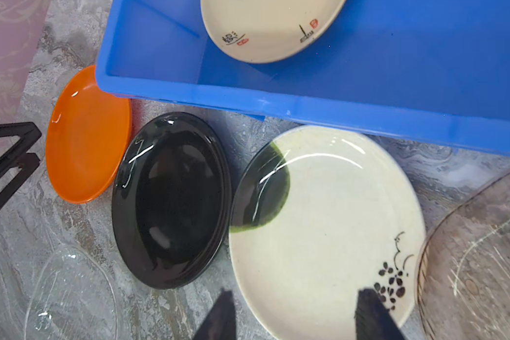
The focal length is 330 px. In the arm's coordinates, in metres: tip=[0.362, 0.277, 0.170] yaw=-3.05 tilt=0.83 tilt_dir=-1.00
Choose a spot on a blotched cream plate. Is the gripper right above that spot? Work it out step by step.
Blotched cream plate: pixel (320, 235)
Where the gripper would land: (392, 255)
Offset right in the picture ~ -0.053 m
Offset up in the picture ~ 0.010 m
Picture right, in the arm's axes = (cos(yaw), sin(yaw)) = (cos(-3.05), sin(-3.05)) = (-0.996, -0.091)
Picture up, in the arm's axes = (-sin(yaw), cos(yaw)) = (0.091, -0.996)
Move = offset right * picture right + offset up * picture up = -0.053 * (-0.996, -0.091) + 0.010 * (0.091, -0.996) = (0.054, -0.005) m
New position = tip + move = (0.362, 0.277) + (0.054, -0.005) = (0.416, 0.272) m
Length of the move = sqrt(0.054**2 + (-0.005)**2) = 0.054 m
Lined up (within 0.02 m)? 0.054 >= 0.02, so no
